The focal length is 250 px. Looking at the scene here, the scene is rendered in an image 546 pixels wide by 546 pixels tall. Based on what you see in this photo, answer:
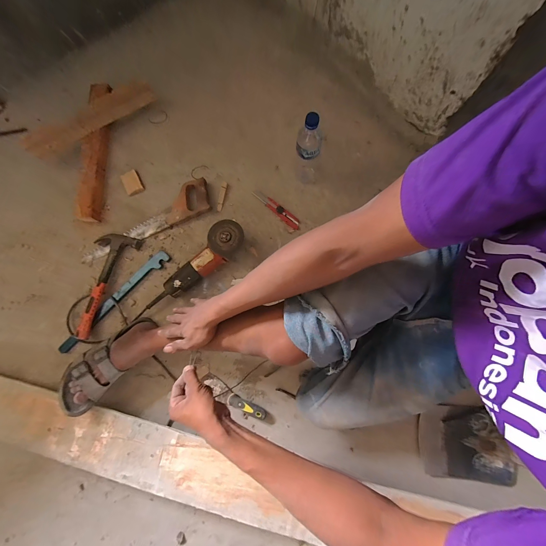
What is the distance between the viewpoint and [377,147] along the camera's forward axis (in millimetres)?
792

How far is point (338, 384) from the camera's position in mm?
522

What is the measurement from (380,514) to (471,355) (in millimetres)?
233

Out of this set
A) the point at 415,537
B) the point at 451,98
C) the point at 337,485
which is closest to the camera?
the point at 415,537

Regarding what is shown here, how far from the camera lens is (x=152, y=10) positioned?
34.03 inches

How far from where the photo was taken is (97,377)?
0.61 metres

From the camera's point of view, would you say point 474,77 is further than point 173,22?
No

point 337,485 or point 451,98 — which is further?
point 451,98

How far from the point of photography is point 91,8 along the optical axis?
2.608 feet

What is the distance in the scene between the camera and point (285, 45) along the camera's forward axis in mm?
789

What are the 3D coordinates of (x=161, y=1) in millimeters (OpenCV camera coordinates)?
(-389, -945, 861)

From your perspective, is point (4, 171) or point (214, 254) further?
point (4, 171)

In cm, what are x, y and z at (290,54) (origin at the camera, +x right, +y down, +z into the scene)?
(5.5, -69.5, 78.6)

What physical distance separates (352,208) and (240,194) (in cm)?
35.5

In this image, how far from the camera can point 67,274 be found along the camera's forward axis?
75.6 centimetres

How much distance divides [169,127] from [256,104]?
30.2 centimetres

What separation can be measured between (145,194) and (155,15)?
0.67 metres

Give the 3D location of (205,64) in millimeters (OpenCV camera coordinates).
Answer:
(-256, -792, 939)

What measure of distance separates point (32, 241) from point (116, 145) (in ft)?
1.31

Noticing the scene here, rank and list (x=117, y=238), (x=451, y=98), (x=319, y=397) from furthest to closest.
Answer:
(x=117, y=238) > (x=451, y=98) > (x=319, y=397)

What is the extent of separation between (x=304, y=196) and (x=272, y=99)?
34.3 centimetres

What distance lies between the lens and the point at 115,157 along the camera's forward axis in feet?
2.62

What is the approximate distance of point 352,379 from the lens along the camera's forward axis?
50.7 centimetres
